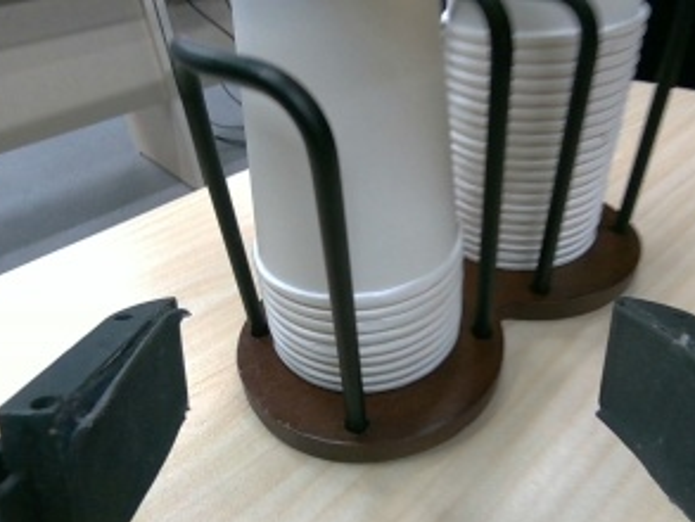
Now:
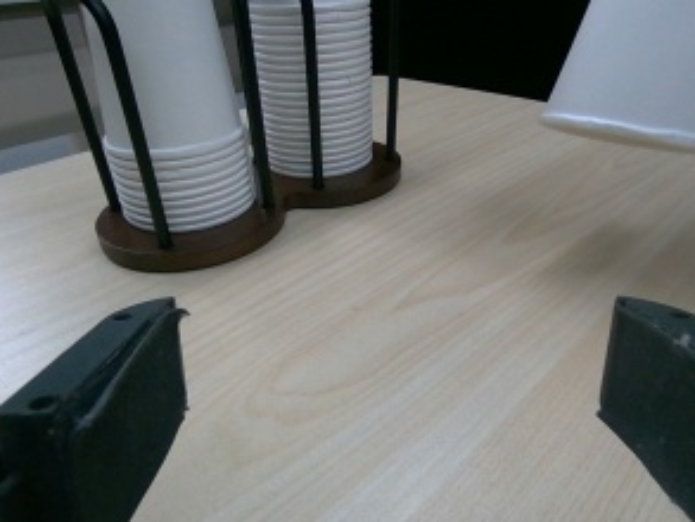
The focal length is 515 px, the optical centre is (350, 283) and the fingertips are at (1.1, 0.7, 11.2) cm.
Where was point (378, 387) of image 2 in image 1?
out of view
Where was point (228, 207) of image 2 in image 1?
[436, 352]
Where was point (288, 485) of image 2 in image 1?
out of view
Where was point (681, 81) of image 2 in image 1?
out of view
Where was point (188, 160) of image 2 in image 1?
[396, 305]
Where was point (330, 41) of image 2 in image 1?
[602, 83]
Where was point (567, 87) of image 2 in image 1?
out of view
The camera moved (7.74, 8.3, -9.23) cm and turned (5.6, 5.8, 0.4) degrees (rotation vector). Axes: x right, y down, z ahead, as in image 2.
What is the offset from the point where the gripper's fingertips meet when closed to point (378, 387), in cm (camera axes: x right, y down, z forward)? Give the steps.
In image 1: out of view, so can't triangulate
Depth ≈ 18.8 cm
Right of the camera = (x - centre x) * depth / focal length = (378 - 350) * 18.8 / 515 = 1.0 cm
Down from the camera = (y - centre y) * depth / focal length = (387 - 283) * 18.8 / 515 = 3.8 cm
Offset = (right, down, depth) - fingertips = (1.0, 3.8, 18.8) - (1.1, 0.7, 11.2) = (-0.1, 3.1, 7.6) cm
Is that point where the fingertips would close? no
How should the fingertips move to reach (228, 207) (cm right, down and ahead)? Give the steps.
In image 1: (436, 352)
Lens distortion: small
With the camera's turn undone = (436, 352) rotated by (-5.6, -5.8, -0.4) degrees = (385, 403)
Disparity in y = 403 - 207 = 196 px
Pixels from centre = 403 - 283 = 120 px
Depth = (focal length * move down - pixels from centre * move ahead) / disparity = (515 * 8.3 - 120 * (-9.23)) / 196 = (4274.5 - (-1107.6)) / 196 = 5382.1 / 196 = 27.5 cm
Right of the camera = (x - centre x) * depth / focal length = (228 - 350) * 27.5 / 515 = -6.5 cm
Down from the camera = (y - centre y) * depth / focal length = (207 - 283) * 27.5 / 515 = -4.1 cm
Offset = (right, down, depth) - fingertips = (-6.5, -4.1, 27.5) - (1.1, 0.7, 11.2) = (-7.6, -4.8, 16.3) cm
Is that point where the fingertips would close? no
